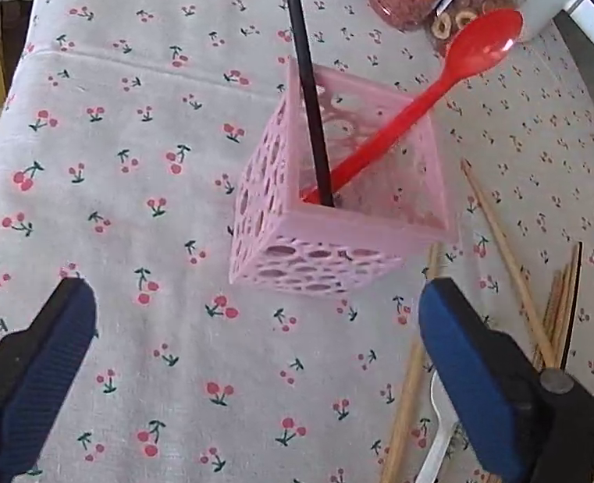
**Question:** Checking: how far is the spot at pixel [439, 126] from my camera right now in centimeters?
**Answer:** 36.5

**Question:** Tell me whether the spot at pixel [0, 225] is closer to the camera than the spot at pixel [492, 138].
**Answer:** Yes.

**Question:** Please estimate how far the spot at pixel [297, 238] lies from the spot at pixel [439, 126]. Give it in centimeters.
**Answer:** 22.1

